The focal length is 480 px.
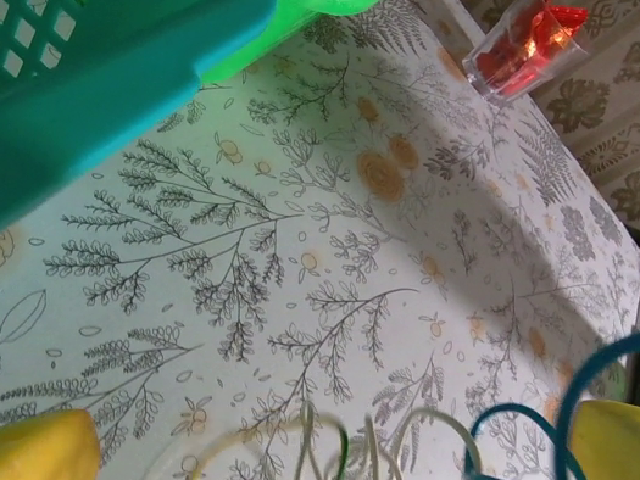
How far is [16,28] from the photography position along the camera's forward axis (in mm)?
160

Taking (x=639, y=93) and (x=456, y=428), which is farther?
(x=639, y=93)

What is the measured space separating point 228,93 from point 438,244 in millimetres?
160

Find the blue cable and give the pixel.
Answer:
(515,409)

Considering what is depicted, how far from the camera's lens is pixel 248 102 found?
0.865ft

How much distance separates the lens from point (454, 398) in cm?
25.6

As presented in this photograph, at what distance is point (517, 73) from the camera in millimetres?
443

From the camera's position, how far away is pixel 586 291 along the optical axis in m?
0.416

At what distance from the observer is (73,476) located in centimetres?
8.3

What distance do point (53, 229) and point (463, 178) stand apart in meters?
0.293

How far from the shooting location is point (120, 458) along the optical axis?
0.151 metres

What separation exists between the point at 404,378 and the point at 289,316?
0.235ft

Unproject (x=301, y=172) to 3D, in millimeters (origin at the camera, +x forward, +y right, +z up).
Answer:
(264, -10, 37)

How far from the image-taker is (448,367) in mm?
264

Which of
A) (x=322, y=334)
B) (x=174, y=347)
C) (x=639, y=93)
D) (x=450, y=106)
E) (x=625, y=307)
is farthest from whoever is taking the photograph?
(x=639, y=93)

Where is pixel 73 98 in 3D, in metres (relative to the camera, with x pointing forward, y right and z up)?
(0.078, -0.040, 0.023)

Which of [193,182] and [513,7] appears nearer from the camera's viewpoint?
[193,182]

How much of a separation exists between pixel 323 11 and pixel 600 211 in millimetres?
477
